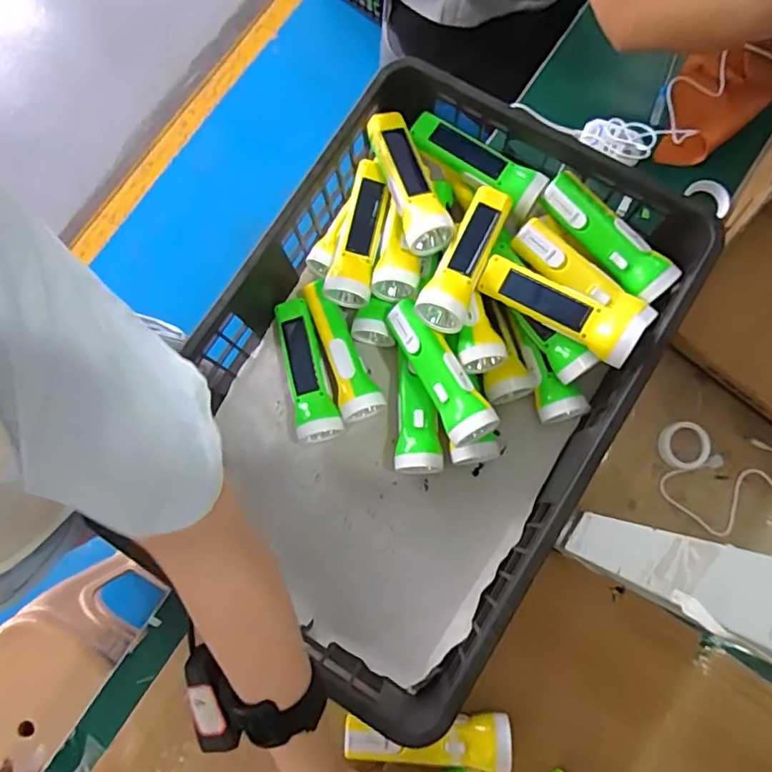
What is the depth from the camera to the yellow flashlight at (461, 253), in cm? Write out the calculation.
Edges: (501, 191), (432, 328)
Actual span across the view ≈ 16.5 cm
Span in pixels = √((501 − 432)² + (328 − 191)²) = 153 px
Focal length ≈ 570 px
Distance = focal length × actual span ÷ span in pixels = 570 × 16.5 ÷ 153 = 61.5 cm
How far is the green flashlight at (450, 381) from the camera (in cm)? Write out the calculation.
Edges: (403, 299), (479, 438)
Actual span across the view ≈ 16.8 cm
Span in pixels = √((479 − 403)² + (438 − 299)²) = 158 px
Distance = focal length × actual span ÷ span in pixels = 570 × 16.8 ÷ 158 = 60.6 cm
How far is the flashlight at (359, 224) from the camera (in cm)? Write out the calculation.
Edges: (377, 165), (342, 307)
Actual span across the view ≈ 16.9 cm
Span in pixels = √((377 − 342)² + (307 − 165)²) = 146 px
Distance = focal length × actual span ÷ span in pixels = 570 × 16.9 ÷ 146 = 66.0 cm
